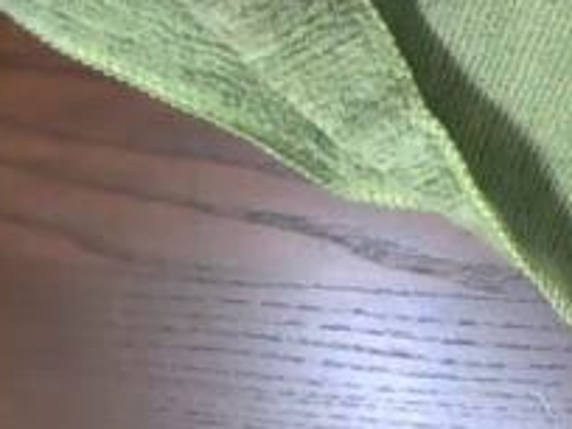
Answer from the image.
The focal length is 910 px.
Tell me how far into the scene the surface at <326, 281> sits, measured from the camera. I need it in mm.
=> 250
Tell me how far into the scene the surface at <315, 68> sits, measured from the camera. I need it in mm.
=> 188
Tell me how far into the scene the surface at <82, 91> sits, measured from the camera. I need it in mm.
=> 264
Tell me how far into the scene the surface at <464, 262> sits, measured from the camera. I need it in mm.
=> 231
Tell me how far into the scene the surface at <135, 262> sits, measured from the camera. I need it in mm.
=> 276
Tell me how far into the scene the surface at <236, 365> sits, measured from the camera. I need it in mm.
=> 272
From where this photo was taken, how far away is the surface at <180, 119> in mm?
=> 253
